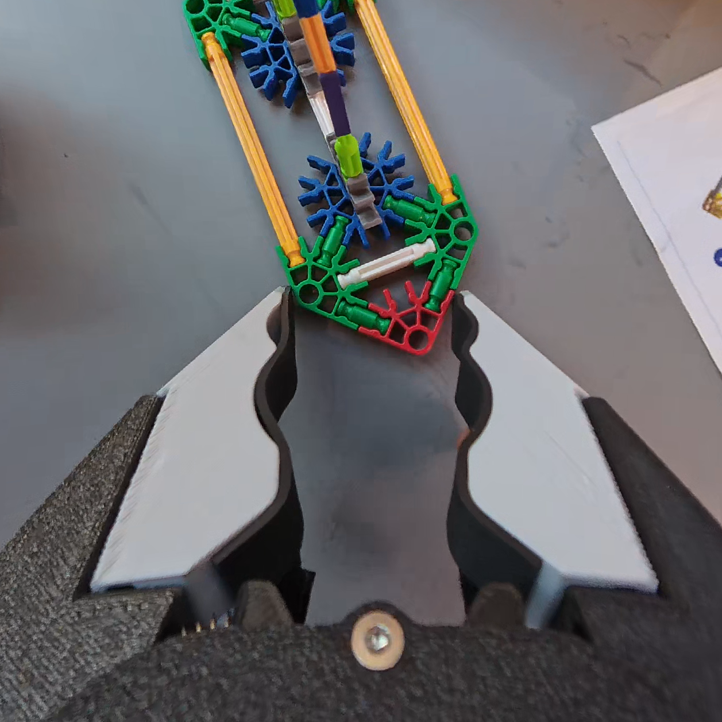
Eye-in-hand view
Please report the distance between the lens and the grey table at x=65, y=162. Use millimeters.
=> 162mm.
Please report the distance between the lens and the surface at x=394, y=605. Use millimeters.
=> 150mm.
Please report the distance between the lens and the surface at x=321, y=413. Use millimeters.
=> 154mm.
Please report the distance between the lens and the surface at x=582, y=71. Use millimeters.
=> 158mm.
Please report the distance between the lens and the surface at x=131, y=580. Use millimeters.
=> 64mm.
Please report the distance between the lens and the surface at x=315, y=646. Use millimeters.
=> 53mm.
